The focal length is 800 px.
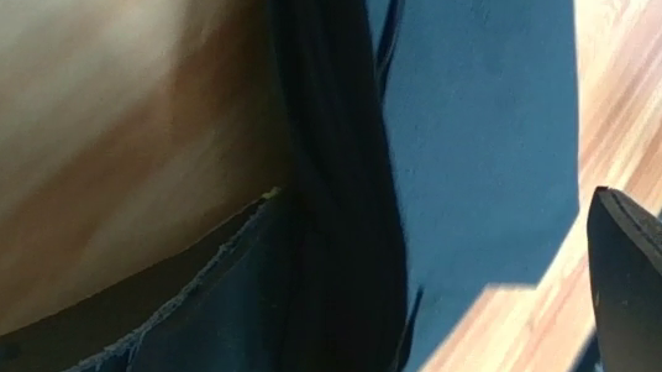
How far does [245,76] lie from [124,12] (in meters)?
0.03

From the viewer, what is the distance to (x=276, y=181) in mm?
152

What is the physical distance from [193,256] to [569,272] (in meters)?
0.23

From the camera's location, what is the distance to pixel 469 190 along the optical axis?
21.0 centimetres

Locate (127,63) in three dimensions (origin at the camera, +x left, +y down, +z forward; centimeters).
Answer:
(2.8, -1.7, 11.6)

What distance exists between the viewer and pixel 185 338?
0.09 meters

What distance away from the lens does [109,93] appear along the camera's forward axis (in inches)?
4.58

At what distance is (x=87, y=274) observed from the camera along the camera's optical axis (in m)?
0.13

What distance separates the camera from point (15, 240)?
11.4cm

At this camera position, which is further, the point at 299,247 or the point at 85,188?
the point at 299,247

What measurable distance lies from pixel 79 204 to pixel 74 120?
0.01m

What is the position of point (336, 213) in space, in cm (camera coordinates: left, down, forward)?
(-0.2, 0.5, 15.4)

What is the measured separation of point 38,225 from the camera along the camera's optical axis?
0.12 meters

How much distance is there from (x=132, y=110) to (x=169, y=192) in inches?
0.67

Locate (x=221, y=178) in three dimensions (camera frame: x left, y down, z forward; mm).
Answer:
(18, -2, 140)

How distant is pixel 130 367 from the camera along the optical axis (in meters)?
0.08

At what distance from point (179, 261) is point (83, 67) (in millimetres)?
29

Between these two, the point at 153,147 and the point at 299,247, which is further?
the point at 299,247

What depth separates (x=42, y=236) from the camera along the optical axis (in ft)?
0.39

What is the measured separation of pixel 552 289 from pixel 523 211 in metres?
0.08
